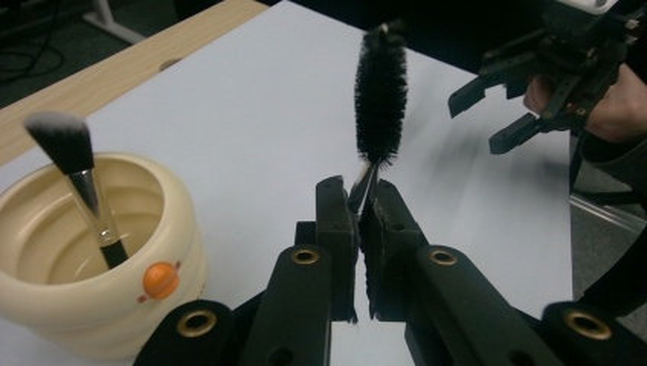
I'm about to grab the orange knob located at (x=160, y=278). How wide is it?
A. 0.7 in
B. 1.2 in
A
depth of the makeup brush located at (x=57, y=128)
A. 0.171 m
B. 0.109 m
A
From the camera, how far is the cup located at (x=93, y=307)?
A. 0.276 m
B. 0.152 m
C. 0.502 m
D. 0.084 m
B
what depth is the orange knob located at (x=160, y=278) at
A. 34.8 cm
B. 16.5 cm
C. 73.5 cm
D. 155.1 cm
B
